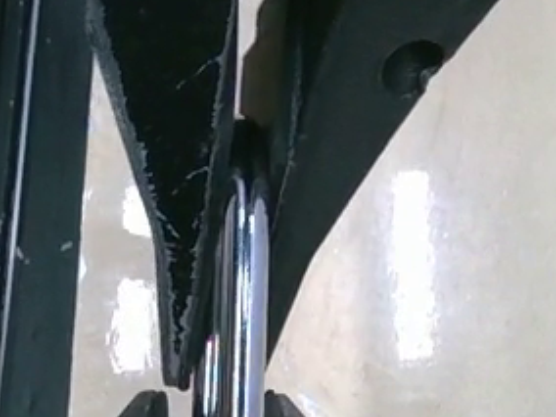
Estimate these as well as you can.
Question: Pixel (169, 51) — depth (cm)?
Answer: approximately 9.7 cm

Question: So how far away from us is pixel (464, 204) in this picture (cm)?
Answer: approximately 39.4 cm

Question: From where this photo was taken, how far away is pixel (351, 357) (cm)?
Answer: approximately 36.6 cm

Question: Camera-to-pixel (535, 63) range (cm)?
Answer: approximately 42.2 cm

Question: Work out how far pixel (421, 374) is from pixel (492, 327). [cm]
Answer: approximately 4.1 cm

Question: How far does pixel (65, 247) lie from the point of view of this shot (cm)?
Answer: approximately 39.1 cm

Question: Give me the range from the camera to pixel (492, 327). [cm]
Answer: approximately 37.0 cm

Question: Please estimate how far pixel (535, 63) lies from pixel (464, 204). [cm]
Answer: approximately 8.8 cm

